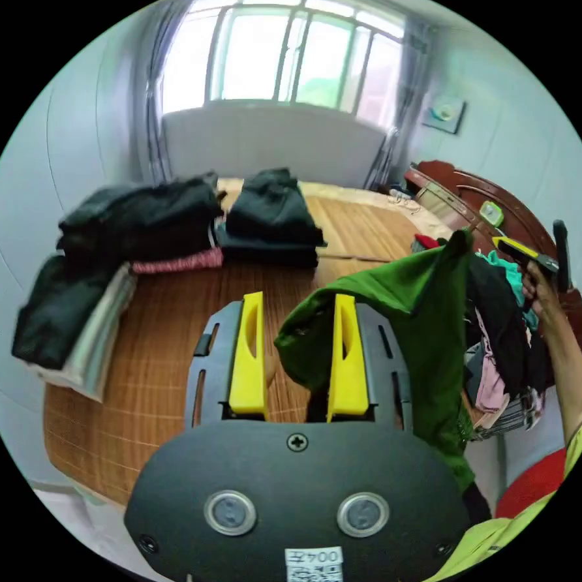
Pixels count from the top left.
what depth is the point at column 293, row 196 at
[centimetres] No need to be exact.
About 43 cm.
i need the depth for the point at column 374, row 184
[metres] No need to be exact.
About 2.09 m.
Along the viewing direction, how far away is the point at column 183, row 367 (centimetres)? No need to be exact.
About 30 cm.
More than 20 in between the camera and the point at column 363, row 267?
Yep.
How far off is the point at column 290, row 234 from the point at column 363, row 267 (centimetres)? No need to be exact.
About 35 cm.
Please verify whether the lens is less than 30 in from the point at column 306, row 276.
Yep.
